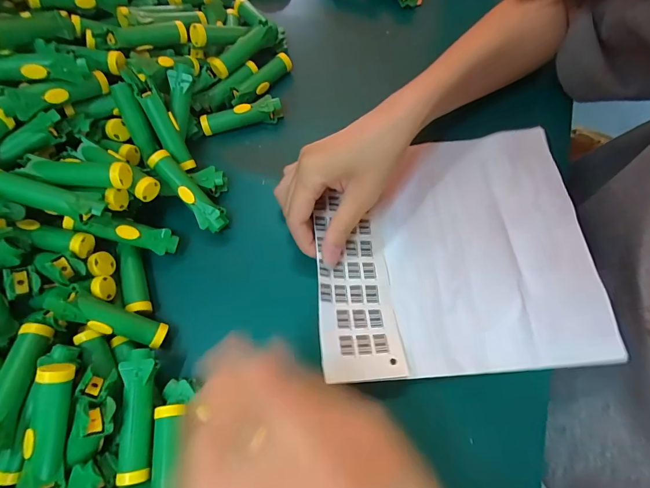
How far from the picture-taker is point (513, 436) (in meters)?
0.256

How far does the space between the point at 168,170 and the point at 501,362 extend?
30.7 cm

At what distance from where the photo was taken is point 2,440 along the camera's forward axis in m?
0.207

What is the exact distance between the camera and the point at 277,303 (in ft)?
1.035

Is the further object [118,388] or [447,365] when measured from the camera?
[447,365]

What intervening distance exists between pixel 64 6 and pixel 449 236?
408 mm

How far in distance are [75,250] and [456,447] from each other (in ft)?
1.019

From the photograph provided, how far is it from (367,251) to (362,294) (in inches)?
1.54

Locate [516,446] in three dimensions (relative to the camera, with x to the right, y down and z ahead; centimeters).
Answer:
(13.7, 14.5, 25.3)

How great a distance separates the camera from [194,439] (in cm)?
14.6

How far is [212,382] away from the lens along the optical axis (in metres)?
0.156

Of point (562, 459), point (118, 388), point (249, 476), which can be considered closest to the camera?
point (249, 476)

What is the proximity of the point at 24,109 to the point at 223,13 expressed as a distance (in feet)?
0.792

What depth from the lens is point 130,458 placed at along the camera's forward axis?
223 millimetres

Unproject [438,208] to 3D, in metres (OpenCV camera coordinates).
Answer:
(0.103, -0.032, 0.320)

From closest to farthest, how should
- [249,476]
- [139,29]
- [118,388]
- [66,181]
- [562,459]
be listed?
[249,476] < [118,388] < [66,181] < [562,459] < [139,29]

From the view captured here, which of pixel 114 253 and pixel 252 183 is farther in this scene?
pixel 252 183

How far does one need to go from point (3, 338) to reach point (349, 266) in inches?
9.92

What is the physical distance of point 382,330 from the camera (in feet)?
0.887

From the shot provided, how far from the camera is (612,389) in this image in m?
0.275

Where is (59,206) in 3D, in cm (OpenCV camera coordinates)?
(-19.0, -2.7, 25.5)

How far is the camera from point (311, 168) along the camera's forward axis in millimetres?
260

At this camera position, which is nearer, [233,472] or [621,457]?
[233,472]
